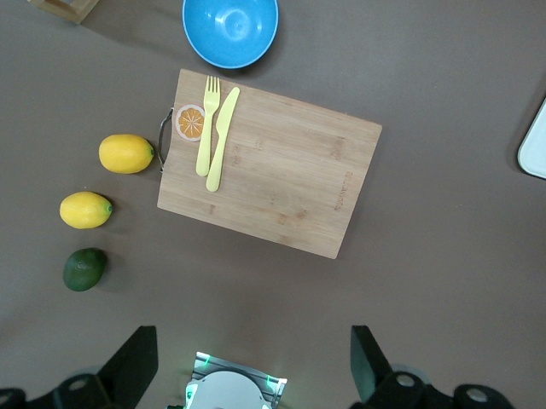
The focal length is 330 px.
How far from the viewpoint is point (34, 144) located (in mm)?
581

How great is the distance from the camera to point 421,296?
1.966 ft

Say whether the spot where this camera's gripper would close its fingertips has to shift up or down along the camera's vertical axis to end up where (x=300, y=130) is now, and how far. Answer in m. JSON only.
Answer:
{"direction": "up", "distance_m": 0.185}

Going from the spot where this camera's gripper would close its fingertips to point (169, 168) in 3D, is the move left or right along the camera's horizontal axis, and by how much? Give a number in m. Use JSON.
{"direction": "left", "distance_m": 0.171}

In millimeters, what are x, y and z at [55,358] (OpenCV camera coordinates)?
(-479, 328, 714)

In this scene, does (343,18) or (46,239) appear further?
(46,239)

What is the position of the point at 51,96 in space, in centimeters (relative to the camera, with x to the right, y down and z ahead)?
(-38.1, -19.0, 55.6)

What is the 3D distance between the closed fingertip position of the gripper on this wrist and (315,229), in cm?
41.3

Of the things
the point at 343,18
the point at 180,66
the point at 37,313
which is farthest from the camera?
the point at 37,313

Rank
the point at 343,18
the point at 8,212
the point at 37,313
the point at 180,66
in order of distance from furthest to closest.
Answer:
the point at 37,313 > the point at 8,212 > the point at 180,66 > the point at 343,18

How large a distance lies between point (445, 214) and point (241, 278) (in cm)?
37.8

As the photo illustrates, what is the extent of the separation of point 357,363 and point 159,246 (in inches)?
21.32

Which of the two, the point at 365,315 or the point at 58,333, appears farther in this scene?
the point at 58,333

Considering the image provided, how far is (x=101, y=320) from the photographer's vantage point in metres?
0.68

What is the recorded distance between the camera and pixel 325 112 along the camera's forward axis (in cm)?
51.6

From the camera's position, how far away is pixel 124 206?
600 millimetres

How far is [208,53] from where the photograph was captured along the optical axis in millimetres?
482

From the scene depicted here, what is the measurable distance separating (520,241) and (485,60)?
0.999 feet

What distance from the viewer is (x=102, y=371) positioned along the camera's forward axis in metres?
0.12

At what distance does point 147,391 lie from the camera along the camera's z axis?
0.72 meters

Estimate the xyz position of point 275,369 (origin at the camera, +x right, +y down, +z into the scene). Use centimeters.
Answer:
(0.1, 32.9, 67.1)

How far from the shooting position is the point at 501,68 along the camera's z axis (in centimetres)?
48.9

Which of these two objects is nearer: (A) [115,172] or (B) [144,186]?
(A) [115,172]

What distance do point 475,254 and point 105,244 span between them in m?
0.67

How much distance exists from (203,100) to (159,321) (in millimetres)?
441

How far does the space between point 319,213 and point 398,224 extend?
13.9cm

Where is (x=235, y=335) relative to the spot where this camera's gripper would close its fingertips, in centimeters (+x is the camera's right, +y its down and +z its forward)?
(-7.1, 19.1, 49.2)
